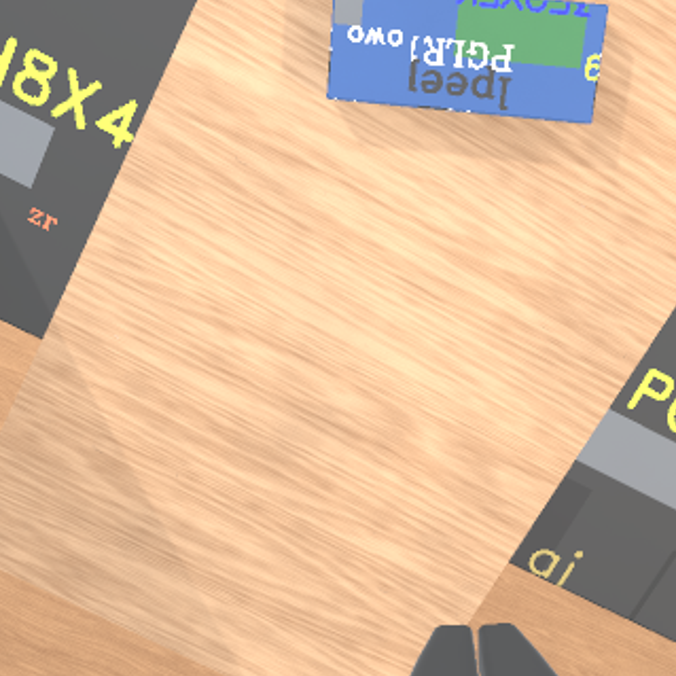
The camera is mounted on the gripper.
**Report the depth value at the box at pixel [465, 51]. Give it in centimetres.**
About 30.5 cm.

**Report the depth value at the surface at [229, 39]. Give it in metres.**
Depth: 0.333 m.

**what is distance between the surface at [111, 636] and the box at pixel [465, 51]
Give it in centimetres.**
approx 150.0 cm

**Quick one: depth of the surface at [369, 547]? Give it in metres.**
Around 0.393 m.

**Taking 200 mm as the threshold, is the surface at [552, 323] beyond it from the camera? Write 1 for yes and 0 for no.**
1

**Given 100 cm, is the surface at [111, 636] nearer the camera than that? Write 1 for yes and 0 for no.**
0

